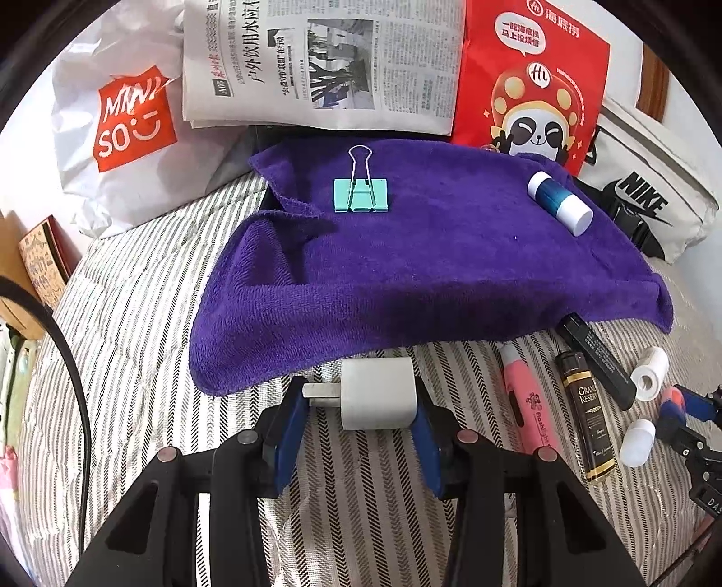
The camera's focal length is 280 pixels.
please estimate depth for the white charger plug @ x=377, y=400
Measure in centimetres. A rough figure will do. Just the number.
10

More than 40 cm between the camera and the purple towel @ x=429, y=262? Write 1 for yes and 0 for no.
0

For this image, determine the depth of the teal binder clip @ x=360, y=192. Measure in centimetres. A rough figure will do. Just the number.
20

